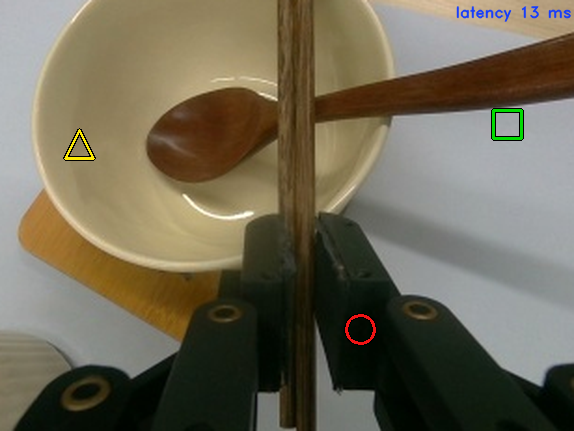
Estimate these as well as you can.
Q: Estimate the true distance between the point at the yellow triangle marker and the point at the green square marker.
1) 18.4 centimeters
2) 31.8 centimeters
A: 1)
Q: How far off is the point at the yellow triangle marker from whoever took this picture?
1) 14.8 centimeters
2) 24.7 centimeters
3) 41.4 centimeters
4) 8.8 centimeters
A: 1)
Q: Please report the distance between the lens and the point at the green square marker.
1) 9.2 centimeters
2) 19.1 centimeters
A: 2)
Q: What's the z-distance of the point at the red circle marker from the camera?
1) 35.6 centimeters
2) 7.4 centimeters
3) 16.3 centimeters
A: 2)
